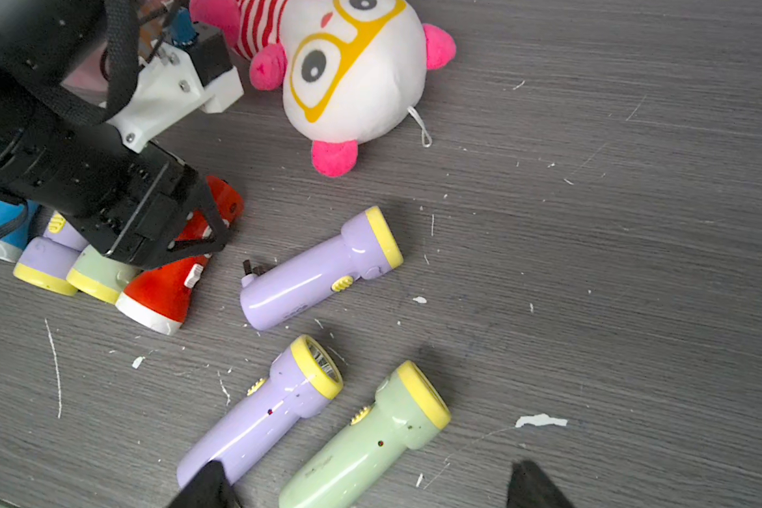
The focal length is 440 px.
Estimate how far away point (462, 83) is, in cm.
36.6
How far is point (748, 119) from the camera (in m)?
0.323
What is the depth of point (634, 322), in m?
0.299
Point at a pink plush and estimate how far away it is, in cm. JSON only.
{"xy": [338, 44], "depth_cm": 29.5}
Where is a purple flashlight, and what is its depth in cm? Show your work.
Location: (295, 392)
Opposite edges: (237, 403), (276, 442)
Apparent size = √((276 - 237)² + (442 - 403)²) = 55 px
Real size ≈ 3.5 cm
Depth = focal length · real size / apparent size = 440 · 3.5 / 55 = 28.0 cm
